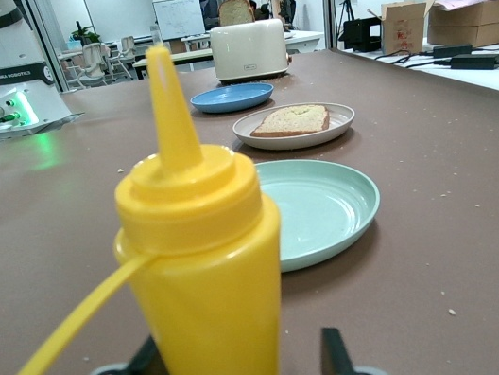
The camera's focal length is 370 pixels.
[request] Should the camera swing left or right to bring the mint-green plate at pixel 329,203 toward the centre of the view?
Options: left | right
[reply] right
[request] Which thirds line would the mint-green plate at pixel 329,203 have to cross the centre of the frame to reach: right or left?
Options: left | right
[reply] left
